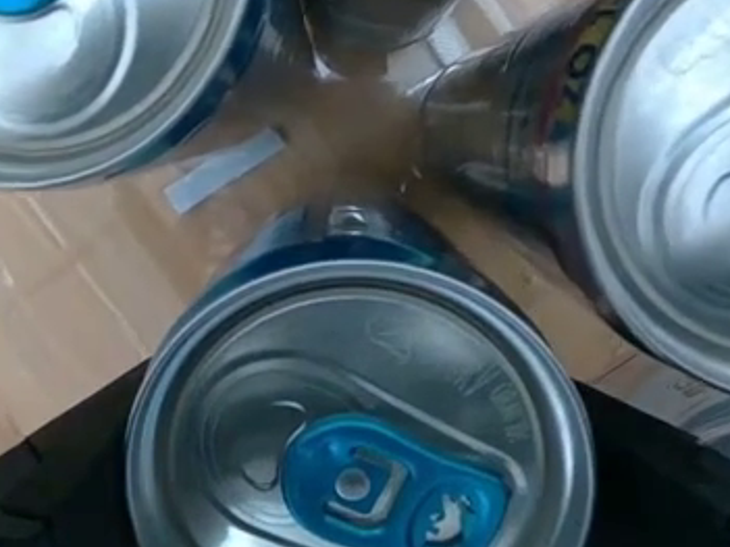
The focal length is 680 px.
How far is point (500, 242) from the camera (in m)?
0.20
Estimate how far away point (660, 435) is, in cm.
7.6
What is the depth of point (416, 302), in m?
0.07
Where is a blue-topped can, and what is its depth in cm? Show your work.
Location: (360, 456)
Edge pixels: (134, 415), (583, 415)
Size in the image = 583 − 134 = 449 px
Actual size ≈ 5.0 cm
Depth = focal length × actual size ÷ size in the image = 680 × 5.0 ÷ 449 = 7.6 cm
